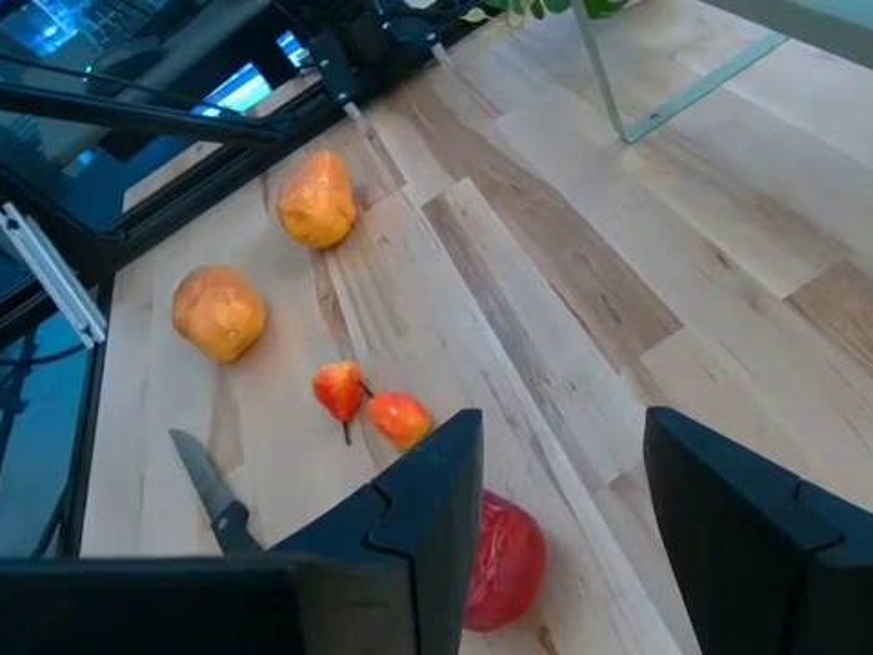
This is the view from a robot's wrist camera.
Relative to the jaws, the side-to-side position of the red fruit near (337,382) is 12 cm to the left.
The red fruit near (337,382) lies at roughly 35 cm from the camera.
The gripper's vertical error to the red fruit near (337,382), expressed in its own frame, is 10 cm down.
